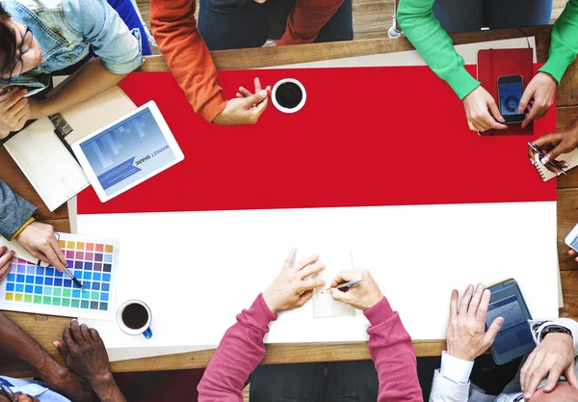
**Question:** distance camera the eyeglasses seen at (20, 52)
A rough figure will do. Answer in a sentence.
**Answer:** Its depth is about 5 feet.

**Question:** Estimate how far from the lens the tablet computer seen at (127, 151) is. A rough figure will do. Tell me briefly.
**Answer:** 6 feet.

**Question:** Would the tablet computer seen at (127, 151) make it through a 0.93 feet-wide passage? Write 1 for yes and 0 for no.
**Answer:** 1

